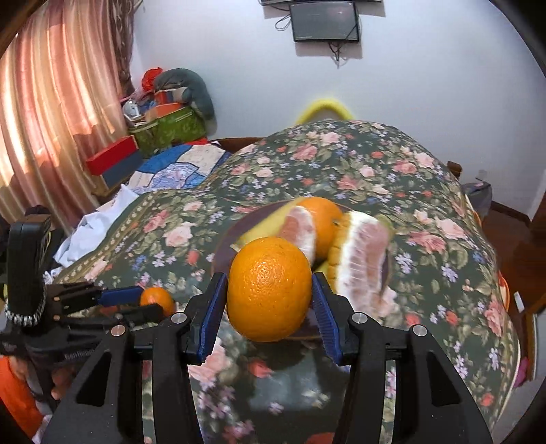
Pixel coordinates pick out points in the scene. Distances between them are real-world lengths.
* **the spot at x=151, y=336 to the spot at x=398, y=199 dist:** 40.0 cm.
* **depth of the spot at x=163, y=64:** 127.9 cm.
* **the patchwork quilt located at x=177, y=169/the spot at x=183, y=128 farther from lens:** The spot at x=183, y=128.
